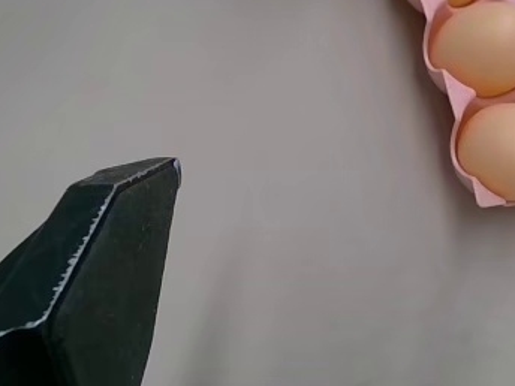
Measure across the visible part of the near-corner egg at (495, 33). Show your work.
Actual span ≈ 3.7 cm
Edge pixels: (464, 82), (514, 6)
Apparent span = √((514 − 464)² + (82 − 6)²) = 91 px
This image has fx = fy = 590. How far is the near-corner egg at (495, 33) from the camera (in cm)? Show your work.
Depth = focal length × actual span / apparent span = 590 × 3.7 / 91 = 24.0 cm
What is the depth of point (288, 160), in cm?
23.6
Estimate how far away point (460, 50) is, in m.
0.240
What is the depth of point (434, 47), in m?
0.249
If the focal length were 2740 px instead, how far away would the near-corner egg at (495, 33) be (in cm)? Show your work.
Depth = focal length × actual span / apparent span = 2740 × 3.7 / 91 = 111.4 cm
